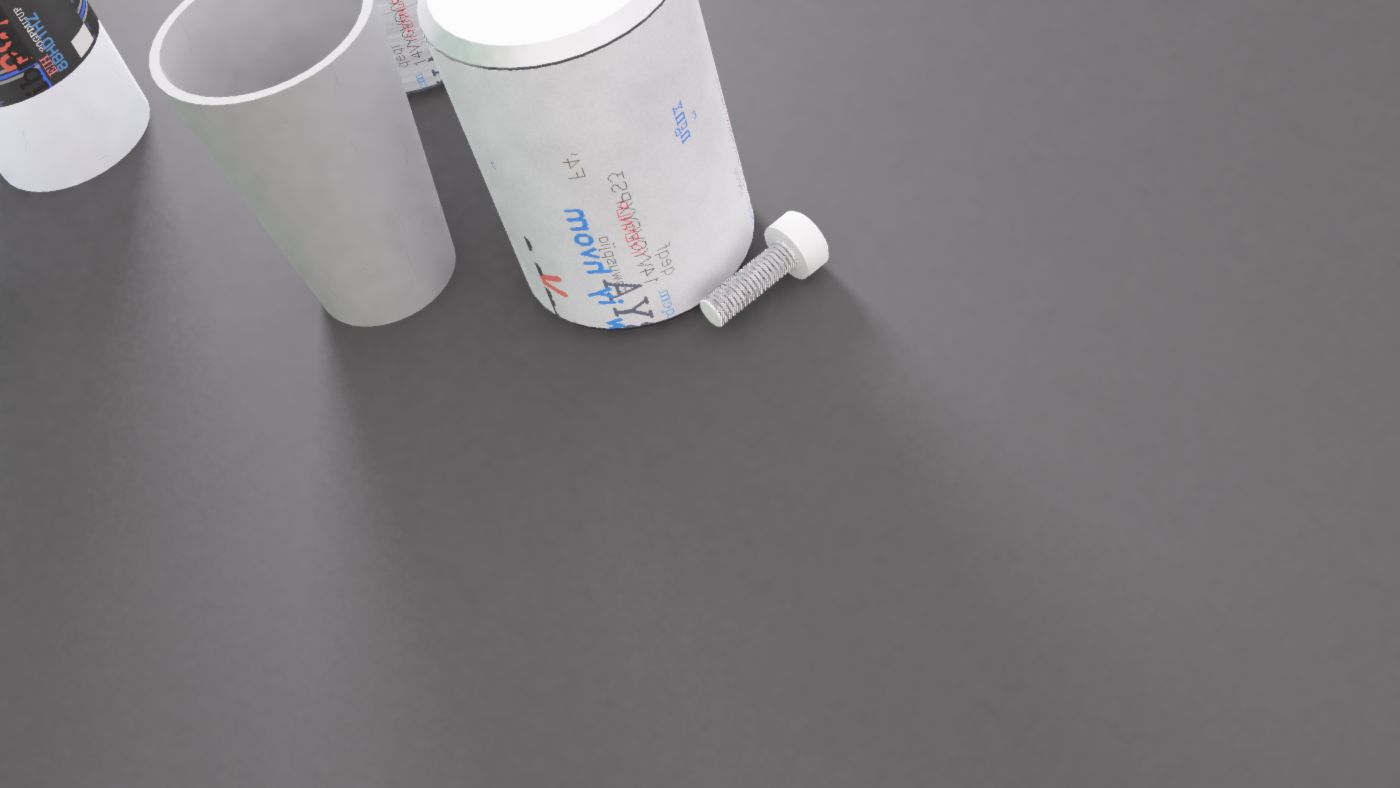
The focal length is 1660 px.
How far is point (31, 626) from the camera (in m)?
0.479
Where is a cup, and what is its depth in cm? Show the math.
Location: (315, 144)
Edge pixels: (229, 179), (414, 122)
Size in pixels = √((414 − 229)² + (179 − 122)²) = 194 px
True size ≈ 5.6 cm
Depth = focal length × true size / size in pixels = 1660 × 5.6 / 194 = 47.9 cm
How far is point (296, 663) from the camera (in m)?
0.451
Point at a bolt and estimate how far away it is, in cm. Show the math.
Location: (780, 258)
Edge pixels: (707, 316), (817, 228)
Size in pixels = √((817 − 707)² + (316 − 228)²) = 141 px
True size ≈ 4.2 cm
Depth = focal length × true size / size in pixels = 1660 × 4.2 / 141 = 49.4 cm
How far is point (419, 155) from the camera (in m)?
0.503
